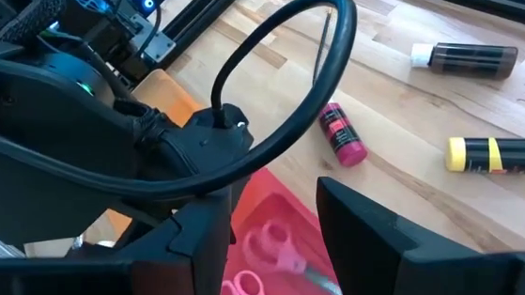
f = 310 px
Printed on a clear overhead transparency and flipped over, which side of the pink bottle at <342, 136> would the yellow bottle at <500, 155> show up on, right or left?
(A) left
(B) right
(A) left
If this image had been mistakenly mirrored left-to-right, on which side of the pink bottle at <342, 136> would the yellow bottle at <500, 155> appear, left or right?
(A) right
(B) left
(B) left
